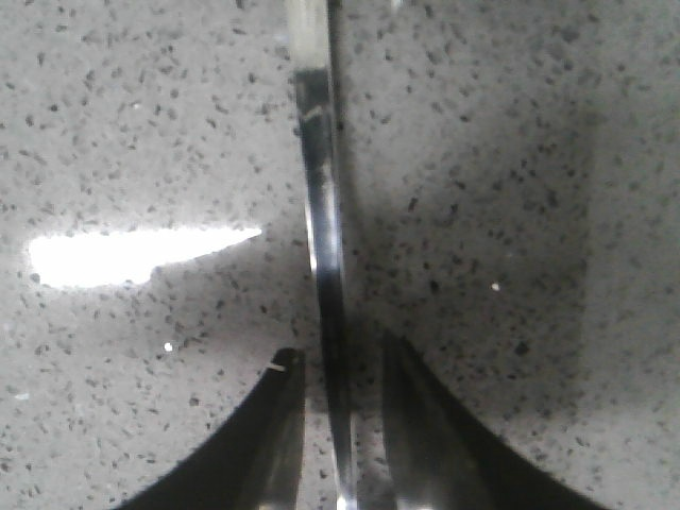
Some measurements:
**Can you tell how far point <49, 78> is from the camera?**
~11.6 cm

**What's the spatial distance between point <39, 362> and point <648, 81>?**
~15.7 cm

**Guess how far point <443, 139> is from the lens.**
~11.8 cm

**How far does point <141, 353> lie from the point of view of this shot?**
~13.1 cm

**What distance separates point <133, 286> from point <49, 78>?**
~5.0 cm

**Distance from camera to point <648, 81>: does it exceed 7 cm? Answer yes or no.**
Yes

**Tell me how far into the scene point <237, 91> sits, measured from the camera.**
~11.6 cm

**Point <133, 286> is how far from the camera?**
~12.7 cm

